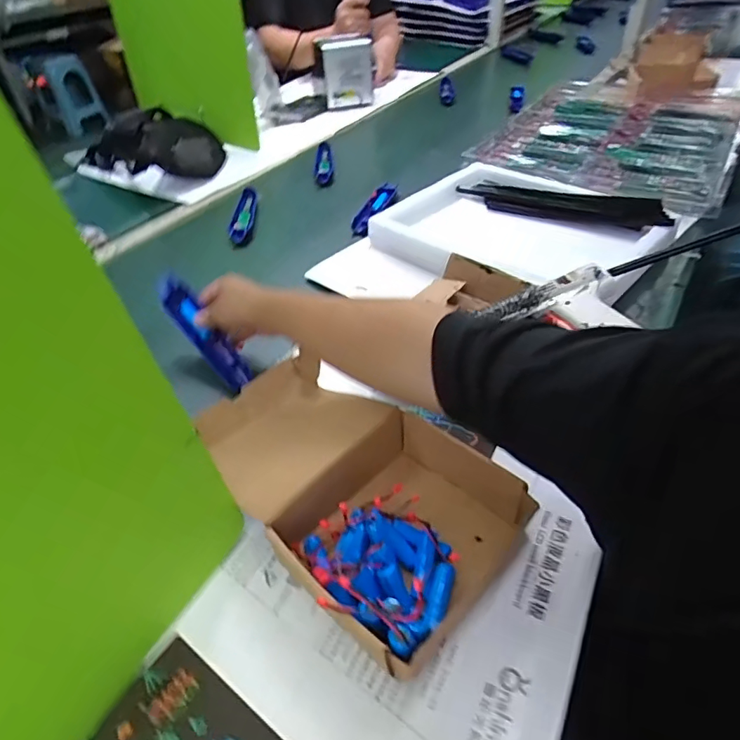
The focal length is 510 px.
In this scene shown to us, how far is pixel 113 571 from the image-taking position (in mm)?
397

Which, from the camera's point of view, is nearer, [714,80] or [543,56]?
[714,80]

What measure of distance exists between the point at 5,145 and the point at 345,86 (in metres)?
1.12

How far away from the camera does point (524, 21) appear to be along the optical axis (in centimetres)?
150.9

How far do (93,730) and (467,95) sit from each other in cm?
129.6

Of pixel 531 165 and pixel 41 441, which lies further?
pixel 531 165

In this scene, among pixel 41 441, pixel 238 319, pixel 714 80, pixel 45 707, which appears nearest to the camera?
pixel 45 707

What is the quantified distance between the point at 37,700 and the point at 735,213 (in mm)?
1471

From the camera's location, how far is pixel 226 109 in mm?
1087

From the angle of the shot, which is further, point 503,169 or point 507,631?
point 503,169

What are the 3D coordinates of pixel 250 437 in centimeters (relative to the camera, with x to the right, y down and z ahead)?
(-11.5, 6.6, 49.4)

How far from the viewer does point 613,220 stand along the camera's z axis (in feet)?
2.32

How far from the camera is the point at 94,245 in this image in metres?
0.83

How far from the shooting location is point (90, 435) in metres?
0.41

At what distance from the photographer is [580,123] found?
965 millimetres

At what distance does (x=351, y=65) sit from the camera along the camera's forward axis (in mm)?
1159

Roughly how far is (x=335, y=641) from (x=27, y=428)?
11.08 inches

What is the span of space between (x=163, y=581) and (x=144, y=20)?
3.355 feet

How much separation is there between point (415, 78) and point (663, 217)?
0.93m

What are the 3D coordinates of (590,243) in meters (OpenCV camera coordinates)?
(0.310, -0.179, 0.718)

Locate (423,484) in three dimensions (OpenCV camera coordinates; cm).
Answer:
(4.8, 10.2, 45.3)

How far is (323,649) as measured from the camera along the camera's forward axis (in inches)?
14.52

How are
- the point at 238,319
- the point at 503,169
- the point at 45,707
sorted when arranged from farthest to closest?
the point at 503,169 > the point at 238,319 > the point at 45,707
